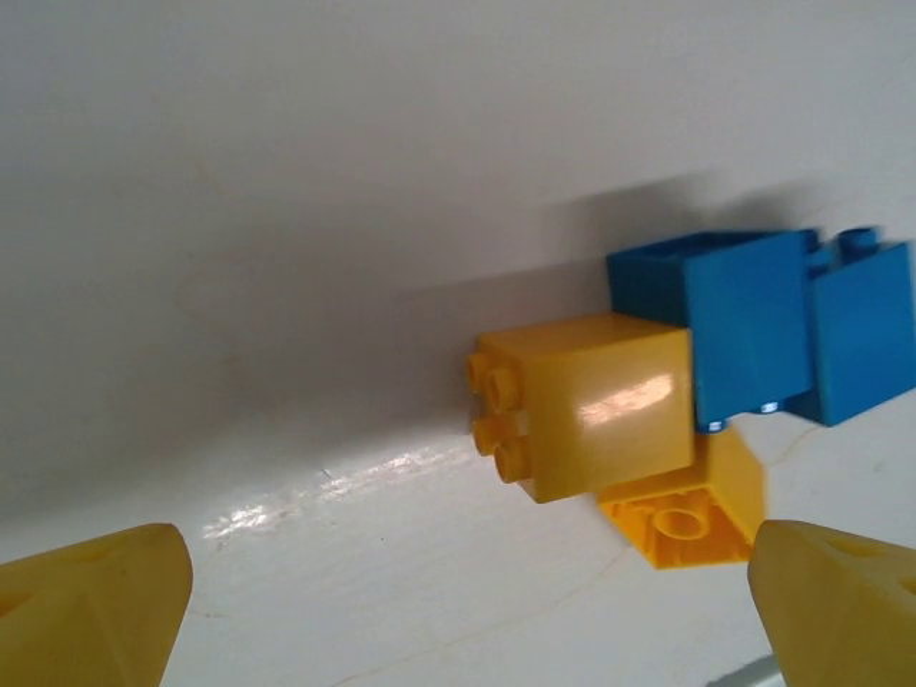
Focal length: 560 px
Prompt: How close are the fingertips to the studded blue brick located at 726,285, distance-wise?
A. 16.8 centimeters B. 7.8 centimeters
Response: B. 7.8 centimeters

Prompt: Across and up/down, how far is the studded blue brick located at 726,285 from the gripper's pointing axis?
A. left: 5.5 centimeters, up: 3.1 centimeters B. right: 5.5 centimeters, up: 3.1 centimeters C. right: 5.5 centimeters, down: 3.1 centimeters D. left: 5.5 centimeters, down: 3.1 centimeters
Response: B. right: 5.5 centimeters, up: 3.1 centimeters

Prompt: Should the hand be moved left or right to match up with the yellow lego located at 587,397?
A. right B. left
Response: A. right

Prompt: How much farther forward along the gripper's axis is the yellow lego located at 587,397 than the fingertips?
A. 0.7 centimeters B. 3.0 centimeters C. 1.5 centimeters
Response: B. 3.0 centimeters

